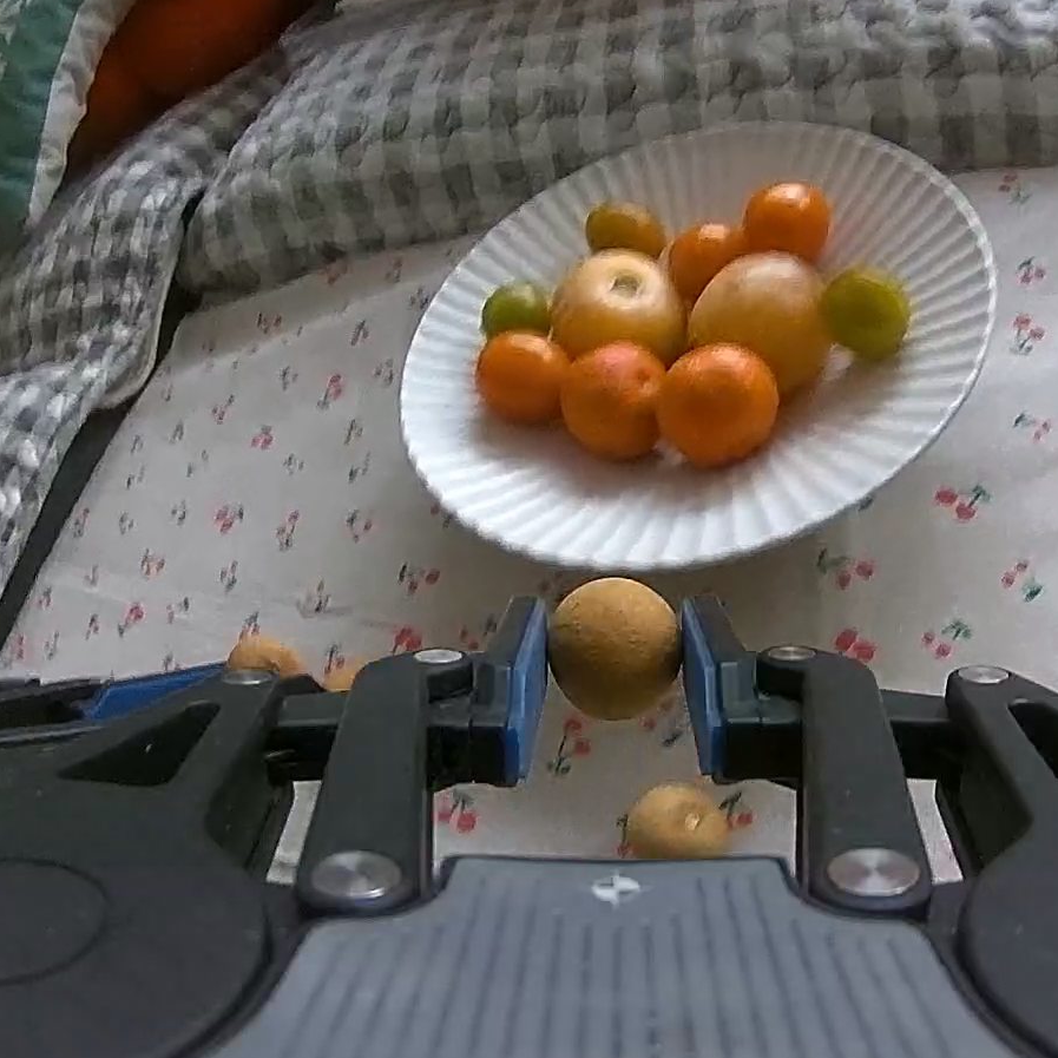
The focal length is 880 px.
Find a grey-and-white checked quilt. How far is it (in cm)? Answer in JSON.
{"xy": [976, 35], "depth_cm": 34.7}
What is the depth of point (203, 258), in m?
0.483
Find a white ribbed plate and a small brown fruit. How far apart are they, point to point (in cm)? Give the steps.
White ribbed plate: at (524, 488), depth ≈ 28.3 cm
Small brown fruit: at (609, 632), depth ≈ 13.3 cm
Gap across the image ≈ 3.0 cm
Depth gap = 28.3 − 13.3 = 15.0 cm
Straight-line distance = √(gap across the image² + depth gap²) = √(3.0² + 15.0²) = 15.3 cm
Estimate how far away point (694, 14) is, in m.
0.405
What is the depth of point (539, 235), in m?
0.368
